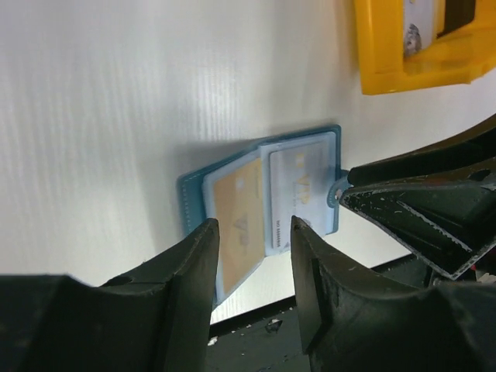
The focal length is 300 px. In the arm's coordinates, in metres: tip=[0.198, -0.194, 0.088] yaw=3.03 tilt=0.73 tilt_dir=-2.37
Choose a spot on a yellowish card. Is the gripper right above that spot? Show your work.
Yellowish card: pixel (238, 197)
Where the gripper would land: (220, 199)
Error right in the image ≈ 0.018 m
Error up in the image ≈ -0.005 m
Image right, in the arm's axes = (cos(yaw), sin(yaw)) = (cos(3.03), sin(3.03)) = (-0.994, 0.111)
Image up, in the arm's axes = (-sin(yaw), cos(yaw)) = (-0.111, -0.994)
Move = error right × image right + error up × image up = 0.018 × (-0.994, 0.111) + (-0.005) × (-0.111, -0.994) = (-0.017, 0.007) m
Target = tip + move = (0.198, -0.194) + (-0.017, 0.007) = (0.181, -0.187) m
Length of the move = √((-0.017)² + 0.007²) = 0.018 m
Lined up (within 0.02 m)? 0.018 < 0.02, so yes
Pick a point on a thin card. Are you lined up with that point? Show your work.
Thin card: pixel (298, 168)
Where the gripper would land: (220, 199)
Error right in the image ≈ 0.079 m
Error up in the image ≈ 0.002 m
Image right, in the arm's axes = (cos(yaw), sin(yaw)) = (cos(3.03), sin(3.03)) = (-0.994, 0.111)
Image up, in the arm's axes = (-sin(yaw), cos(yaw)) = (-0.111, -0.994)
Move = error right × image right + error up × image up = 0.079 × (-0.994, 0.111) + 0.002 × (-0.111, -0.994) = (-0.079, 0.007) m
Target = tip + move = (0.198, -0.194) + (-0.079, 0.007) = (0.119, -0.187) m
Length of the move = √((-0.079)² + 0.007²) = 0.079 m
Lined up (within 0.02 m)? 0.079 ≥ 0.02, so no
